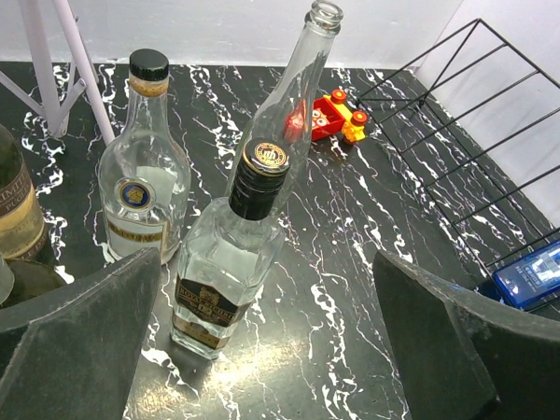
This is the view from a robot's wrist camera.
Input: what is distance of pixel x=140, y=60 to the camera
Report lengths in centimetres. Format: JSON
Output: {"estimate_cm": 26.5}
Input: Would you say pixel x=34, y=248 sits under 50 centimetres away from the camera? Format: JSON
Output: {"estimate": true}
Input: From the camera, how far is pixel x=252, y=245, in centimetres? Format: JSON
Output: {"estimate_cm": 25.0}
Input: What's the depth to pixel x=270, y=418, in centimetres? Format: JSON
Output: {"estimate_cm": 37.7}
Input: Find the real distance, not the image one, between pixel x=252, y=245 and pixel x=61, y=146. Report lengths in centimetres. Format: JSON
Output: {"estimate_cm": 40.6}
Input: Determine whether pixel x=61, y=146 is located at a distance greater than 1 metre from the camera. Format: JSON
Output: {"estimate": false}
